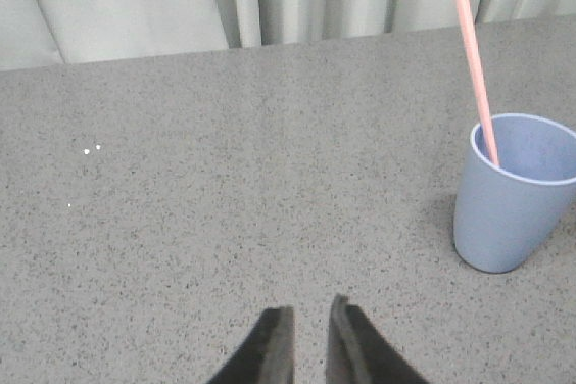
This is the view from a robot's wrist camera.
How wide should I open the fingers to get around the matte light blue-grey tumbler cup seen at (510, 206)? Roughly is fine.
around 7 cm
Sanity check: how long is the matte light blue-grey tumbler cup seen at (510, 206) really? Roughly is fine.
around 12 cm
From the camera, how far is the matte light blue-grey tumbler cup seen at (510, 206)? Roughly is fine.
around 33 cm
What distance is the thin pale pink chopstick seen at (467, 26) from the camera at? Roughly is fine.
around 32 cm
